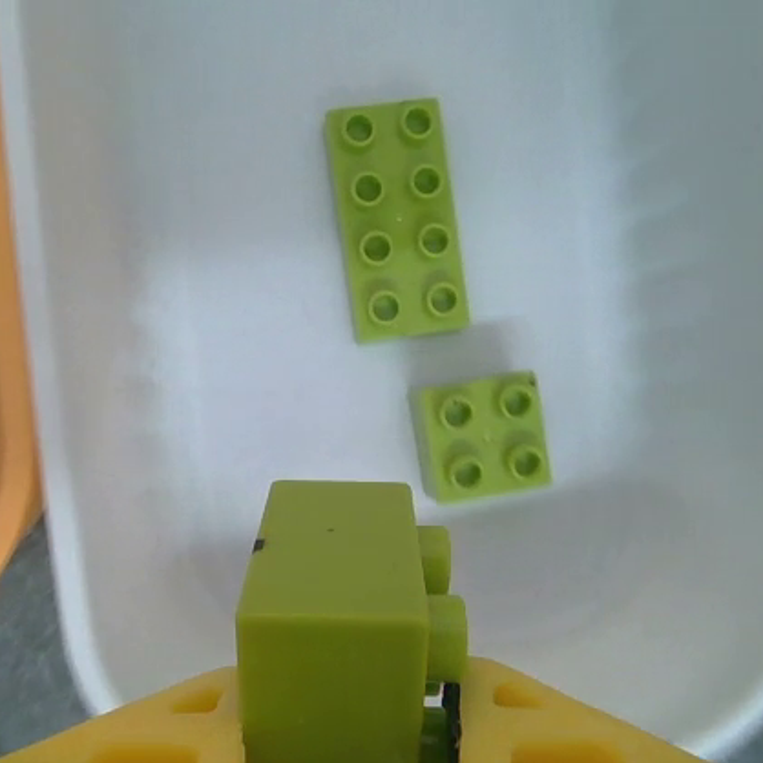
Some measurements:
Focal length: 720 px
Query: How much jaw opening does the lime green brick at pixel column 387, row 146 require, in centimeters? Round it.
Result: About 3 centimeters across.
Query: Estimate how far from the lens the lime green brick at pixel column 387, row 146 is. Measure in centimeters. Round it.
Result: Around 19 centimeters.
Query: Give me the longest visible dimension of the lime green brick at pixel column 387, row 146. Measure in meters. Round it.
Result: Around 0.06 meters, longest side.
